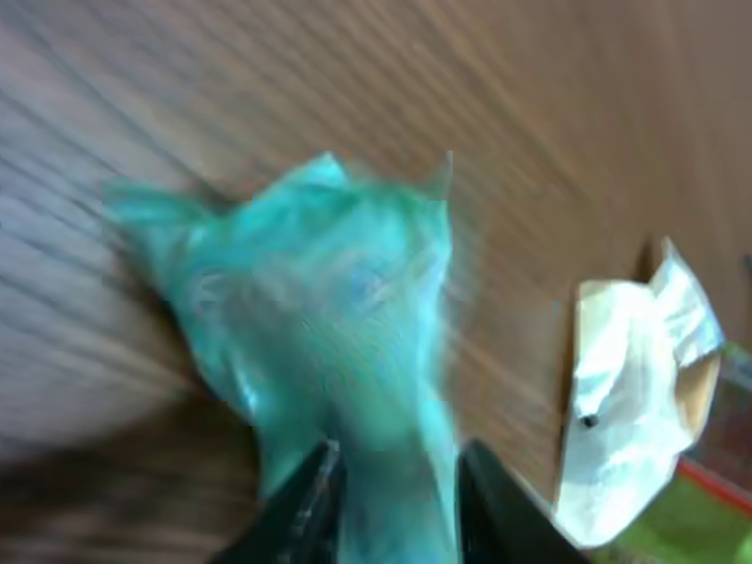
[INFO] remaining stroke from the gripper tips to the teal packet near (296, 276): 0.037 meters
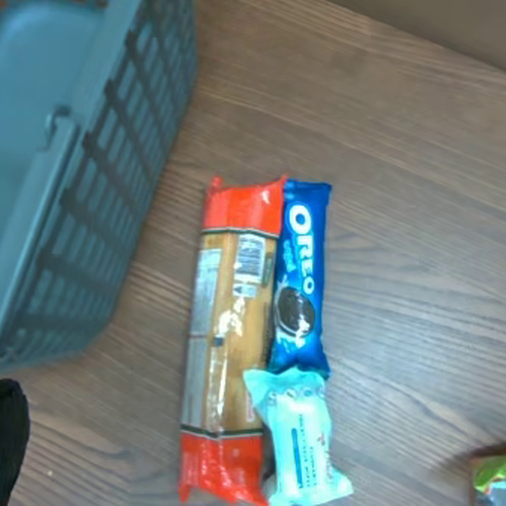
[INFO] remaining stroke from the gripper tips to the orange cracker pack near (230, 340): 0.277 meters
